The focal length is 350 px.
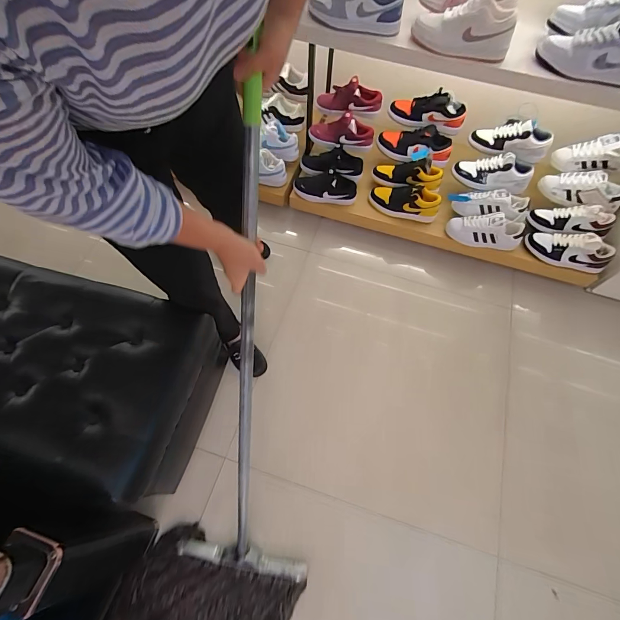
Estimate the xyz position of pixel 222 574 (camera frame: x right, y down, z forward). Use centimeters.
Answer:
(-22.0, 66.6, 87.3)

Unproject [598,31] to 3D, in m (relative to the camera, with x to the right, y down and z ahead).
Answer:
(0.660, -0.636, 0.791)

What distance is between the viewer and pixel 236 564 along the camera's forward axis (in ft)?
2.86

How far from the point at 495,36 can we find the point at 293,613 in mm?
1486

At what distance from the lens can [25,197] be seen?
0.897ft

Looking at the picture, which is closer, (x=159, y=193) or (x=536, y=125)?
(x=159, y=193)

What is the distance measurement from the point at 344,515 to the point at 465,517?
1.131 feet

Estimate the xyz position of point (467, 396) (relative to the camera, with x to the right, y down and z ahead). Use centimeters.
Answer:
(53.0, 29.1, 116.9)

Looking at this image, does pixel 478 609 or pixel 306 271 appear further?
pixel 306 271

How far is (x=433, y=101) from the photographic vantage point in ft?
4.15

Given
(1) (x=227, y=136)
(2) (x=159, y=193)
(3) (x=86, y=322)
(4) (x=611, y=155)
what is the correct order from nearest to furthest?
(2) (x=159, y=193), (1) (x=227, y=136), (3) (x=86, y=322), (4) (x=611, y=155)

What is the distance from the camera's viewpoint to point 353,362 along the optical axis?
1252mm

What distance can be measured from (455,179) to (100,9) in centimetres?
132.6

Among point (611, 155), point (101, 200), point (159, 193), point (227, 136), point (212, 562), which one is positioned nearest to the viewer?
point (101, 200)

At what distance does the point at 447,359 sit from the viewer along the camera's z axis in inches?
49.83

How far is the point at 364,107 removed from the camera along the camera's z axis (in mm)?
1324

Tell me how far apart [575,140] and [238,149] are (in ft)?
4.08

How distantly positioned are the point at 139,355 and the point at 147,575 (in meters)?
0.56

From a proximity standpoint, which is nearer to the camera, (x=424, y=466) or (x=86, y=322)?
(x=86, y=322)

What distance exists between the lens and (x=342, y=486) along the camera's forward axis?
40.56 inches

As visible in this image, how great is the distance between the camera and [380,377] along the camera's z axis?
1.22 m

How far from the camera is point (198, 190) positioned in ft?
2.30

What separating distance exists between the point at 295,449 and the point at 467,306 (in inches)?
33.28
